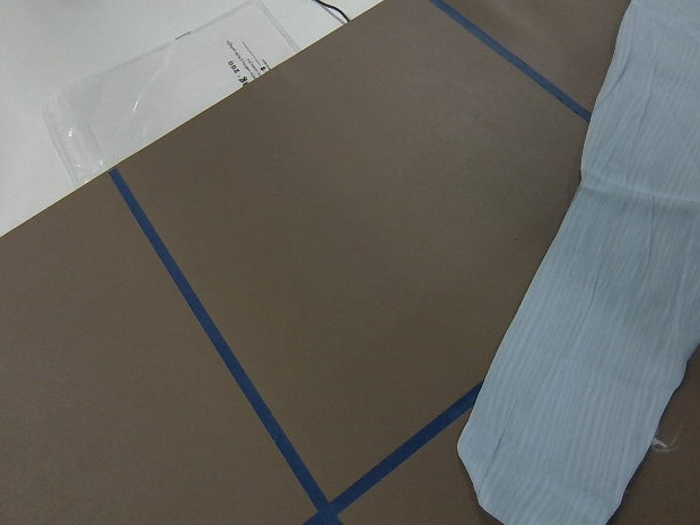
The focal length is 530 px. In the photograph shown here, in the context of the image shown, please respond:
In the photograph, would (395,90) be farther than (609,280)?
Yes

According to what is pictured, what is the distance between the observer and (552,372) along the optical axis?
402mm

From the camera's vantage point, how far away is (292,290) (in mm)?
462

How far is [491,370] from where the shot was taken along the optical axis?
1.343ft

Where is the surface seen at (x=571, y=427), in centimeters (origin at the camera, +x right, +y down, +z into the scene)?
(16.3, 12.2, 38.4)

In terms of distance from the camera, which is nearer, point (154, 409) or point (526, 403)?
point (526, 403)

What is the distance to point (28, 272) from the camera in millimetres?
504

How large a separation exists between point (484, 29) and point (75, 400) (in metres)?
0.540

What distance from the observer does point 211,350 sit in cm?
44.7

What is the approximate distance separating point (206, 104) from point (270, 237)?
0.311 m

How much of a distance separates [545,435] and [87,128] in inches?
26.55

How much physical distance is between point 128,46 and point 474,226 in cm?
60.8

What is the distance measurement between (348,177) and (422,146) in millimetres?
79

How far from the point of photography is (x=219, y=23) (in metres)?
0.775

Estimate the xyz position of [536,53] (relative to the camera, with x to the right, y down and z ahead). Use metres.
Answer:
(0.194, -0.217, 0.544)

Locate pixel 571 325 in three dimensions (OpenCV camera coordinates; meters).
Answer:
(0.176, 0.050, 0.415)

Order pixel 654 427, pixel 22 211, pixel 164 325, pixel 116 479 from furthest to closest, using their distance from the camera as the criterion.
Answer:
pixel 22 211
pixel 164 325
pixel 116 479
pixel 654 427

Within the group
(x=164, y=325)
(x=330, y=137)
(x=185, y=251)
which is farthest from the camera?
(x=330, y=137)

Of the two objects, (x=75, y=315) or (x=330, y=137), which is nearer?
(x=75, y=315)

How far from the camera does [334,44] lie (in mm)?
584

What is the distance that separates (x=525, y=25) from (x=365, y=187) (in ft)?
0.855

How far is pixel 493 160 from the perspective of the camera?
49.4cm

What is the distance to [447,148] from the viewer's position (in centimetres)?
50.6
